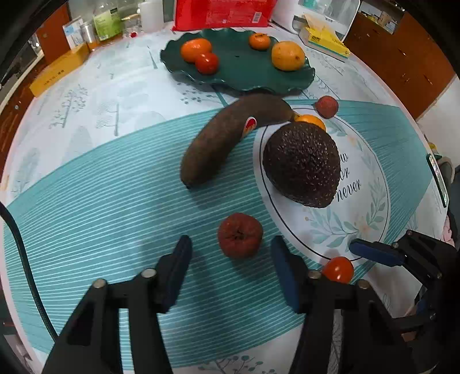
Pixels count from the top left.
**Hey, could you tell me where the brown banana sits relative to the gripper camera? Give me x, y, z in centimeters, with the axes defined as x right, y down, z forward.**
(-0.2, -4.5, 13.6)

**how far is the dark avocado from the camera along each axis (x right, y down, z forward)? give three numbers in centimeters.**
(4.8, -1.9, 10.6)

